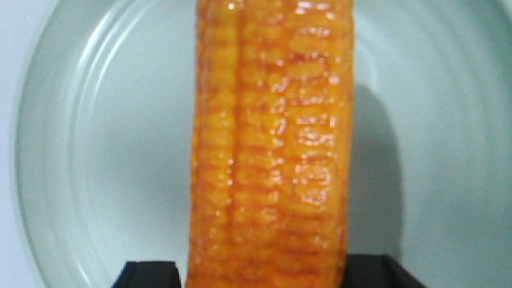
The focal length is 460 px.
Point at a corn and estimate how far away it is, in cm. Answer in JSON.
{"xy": [271, 139], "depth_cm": 9.8}
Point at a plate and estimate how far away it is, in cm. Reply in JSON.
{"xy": [449, 183], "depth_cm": 15.5}
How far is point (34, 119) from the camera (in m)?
0.191
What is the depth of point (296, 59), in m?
0.098
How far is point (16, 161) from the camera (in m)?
0.188
